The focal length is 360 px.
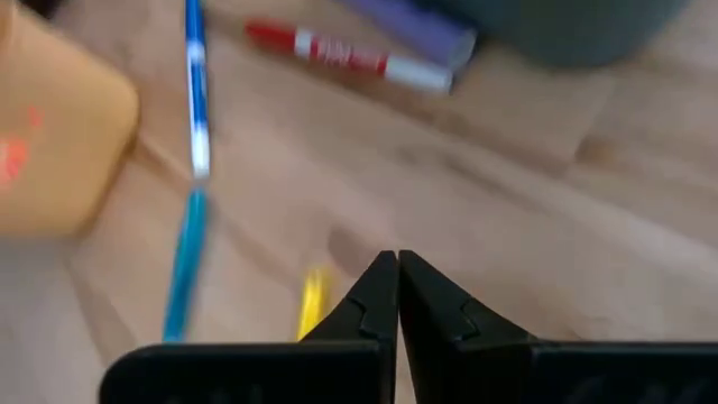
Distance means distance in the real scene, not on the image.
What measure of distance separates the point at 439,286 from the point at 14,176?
25.4 cm

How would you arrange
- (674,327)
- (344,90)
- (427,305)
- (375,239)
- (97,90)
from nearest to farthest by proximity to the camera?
(427,305) < (674,327) < (375,239) < (344,90) < (97,90)

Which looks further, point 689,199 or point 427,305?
point 689,199

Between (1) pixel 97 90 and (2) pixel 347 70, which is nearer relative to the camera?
(2) pixel 347 70

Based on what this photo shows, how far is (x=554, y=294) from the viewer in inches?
4.95

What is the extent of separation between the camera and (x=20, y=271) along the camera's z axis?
0.298m

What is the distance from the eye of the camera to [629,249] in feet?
0.389

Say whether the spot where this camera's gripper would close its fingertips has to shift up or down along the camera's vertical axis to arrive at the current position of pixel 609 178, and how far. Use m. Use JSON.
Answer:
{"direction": "up", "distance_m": 0.026}

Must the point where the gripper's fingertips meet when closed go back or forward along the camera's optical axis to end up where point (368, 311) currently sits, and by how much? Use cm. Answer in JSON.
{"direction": "back", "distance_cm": 4.1}

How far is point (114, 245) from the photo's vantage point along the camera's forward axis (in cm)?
24.7

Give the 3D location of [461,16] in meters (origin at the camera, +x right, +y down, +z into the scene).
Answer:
(0.039, -0.075, 0.146)

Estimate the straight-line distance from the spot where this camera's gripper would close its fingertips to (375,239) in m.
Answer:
0.052

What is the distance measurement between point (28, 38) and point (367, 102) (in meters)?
0.186

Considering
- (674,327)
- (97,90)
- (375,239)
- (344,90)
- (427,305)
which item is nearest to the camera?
(427,305)

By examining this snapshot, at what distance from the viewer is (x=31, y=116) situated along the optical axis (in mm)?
201

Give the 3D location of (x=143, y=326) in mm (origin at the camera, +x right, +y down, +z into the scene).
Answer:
(-134, 75, 217)

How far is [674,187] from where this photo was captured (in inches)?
4.59

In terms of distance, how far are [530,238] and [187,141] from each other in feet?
0.690

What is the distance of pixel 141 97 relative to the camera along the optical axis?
0.891 feet

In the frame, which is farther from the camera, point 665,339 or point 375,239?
point 375,239

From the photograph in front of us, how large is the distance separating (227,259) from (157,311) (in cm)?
6.1

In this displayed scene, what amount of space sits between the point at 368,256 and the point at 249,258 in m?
0.069

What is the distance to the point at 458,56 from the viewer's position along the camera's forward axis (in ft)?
0.489

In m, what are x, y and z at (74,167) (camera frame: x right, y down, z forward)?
(-0.186, -0.022, 0.230)

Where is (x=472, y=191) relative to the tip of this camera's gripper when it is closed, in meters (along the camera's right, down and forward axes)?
(0.032, -0.023, 0.037)

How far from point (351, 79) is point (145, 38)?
21.1cm

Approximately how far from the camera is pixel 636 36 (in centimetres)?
12.2
